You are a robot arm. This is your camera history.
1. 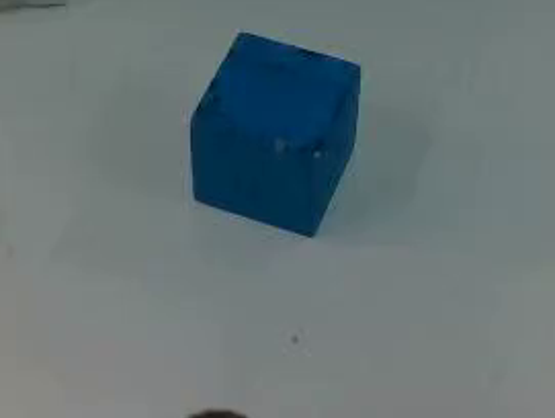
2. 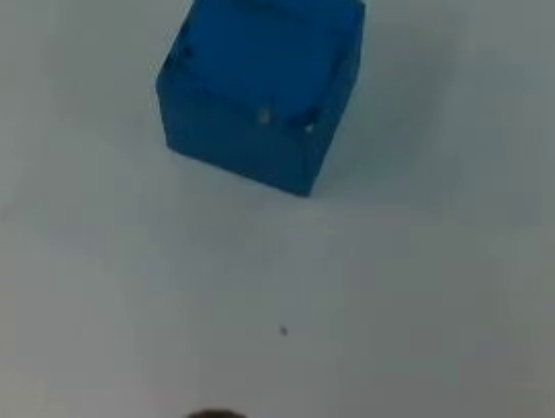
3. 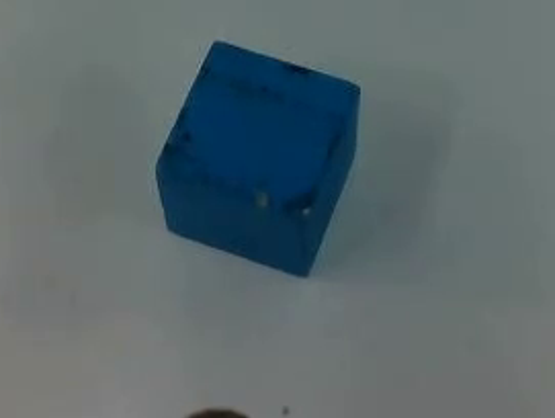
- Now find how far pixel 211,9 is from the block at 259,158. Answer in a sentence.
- From the block at 259,158 to pixel 211,9 it is 106 mm.
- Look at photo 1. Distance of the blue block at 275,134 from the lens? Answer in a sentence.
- The depth of the blue block at 275,134 is 442 mm.
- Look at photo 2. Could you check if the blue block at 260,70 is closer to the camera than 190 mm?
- no
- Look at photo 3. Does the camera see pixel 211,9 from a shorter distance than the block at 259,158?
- no
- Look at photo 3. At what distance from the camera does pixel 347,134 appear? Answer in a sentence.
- The distance between the lens and pixel 347,134 is 389 mm.
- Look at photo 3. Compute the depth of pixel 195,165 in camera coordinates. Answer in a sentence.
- The z-distance from the camera to pixel 195,165 is 376 mm.
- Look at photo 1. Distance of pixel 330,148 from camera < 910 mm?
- yes
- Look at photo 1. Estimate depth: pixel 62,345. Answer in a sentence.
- From the lens, pixel 62,345 is about 447 mm away.
